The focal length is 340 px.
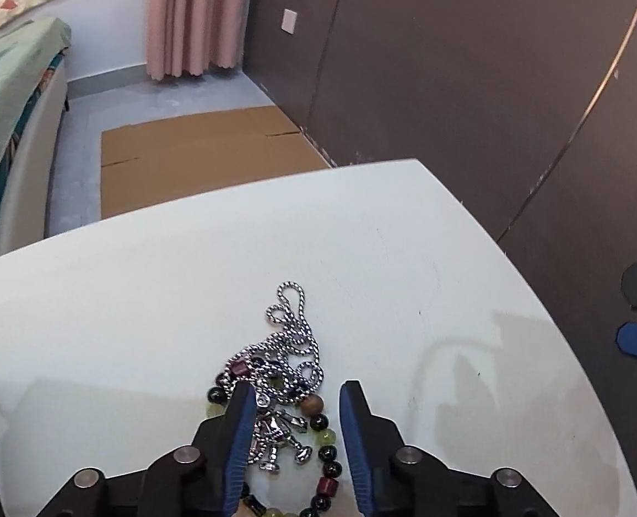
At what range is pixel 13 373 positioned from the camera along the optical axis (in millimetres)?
106

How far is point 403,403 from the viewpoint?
14.6 centimetres

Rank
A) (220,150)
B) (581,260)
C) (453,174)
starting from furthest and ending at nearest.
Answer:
(220,150) → (453,174) → (581,260)

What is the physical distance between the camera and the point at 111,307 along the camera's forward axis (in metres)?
0.143

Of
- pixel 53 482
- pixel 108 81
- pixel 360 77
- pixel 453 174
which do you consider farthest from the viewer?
pixel 108 81

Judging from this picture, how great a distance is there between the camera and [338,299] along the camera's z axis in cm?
17.7

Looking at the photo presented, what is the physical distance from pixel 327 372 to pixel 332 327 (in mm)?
24

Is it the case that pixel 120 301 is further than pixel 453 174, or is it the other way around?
pixel 453 174

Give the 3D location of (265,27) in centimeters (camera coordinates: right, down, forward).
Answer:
(-19.5, -97.1, 116.4)

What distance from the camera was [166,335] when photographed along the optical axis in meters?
0.142

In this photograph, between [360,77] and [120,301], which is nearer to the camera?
[120,301]

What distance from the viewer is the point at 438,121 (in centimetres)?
65.4

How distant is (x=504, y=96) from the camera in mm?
501

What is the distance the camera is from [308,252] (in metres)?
0.193

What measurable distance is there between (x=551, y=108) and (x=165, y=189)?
90.2 centimetres

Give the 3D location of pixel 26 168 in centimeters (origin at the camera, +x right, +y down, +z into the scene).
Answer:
(-56.9, -20.7, 47.1)

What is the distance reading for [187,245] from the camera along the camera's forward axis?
0.178 m

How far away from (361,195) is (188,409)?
6.99 inches

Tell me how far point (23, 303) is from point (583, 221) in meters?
0.669

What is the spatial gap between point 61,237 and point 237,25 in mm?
1471

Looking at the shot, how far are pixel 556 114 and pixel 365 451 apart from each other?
1.955 ft

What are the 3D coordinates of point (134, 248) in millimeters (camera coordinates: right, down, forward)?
(-101, -8, 169)
